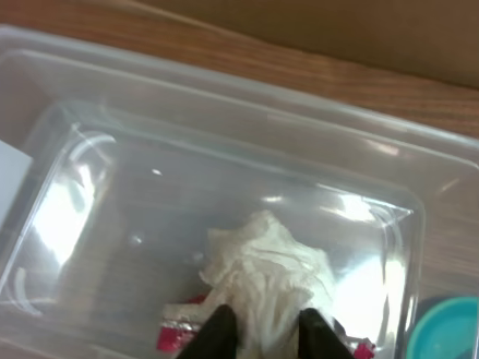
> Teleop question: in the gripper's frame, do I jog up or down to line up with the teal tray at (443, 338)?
Down
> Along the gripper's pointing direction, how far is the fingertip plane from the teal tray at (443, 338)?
~0.111m
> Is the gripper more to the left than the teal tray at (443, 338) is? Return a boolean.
True
